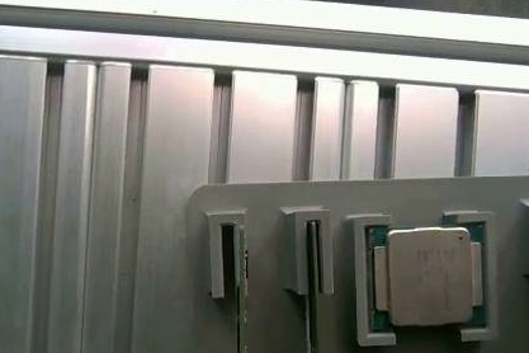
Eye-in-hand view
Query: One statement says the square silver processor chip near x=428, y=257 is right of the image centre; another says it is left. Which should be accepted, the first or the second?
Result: The first
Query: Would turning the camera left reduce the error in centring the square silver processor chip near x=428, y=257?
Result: No
